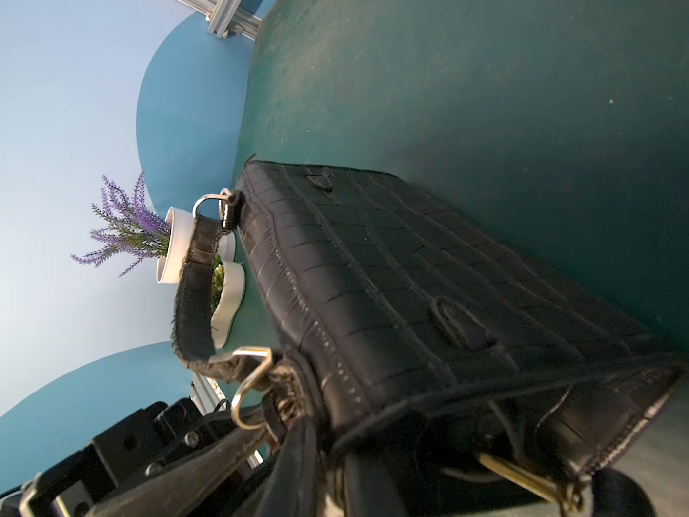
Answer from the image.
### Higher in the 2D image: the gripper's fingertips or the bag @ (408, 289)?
the bag @ (408, 289)

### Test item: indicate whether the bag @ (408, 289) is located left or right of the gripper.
right

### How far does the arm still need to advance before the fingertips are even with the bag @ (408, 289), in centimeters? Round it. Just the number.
4

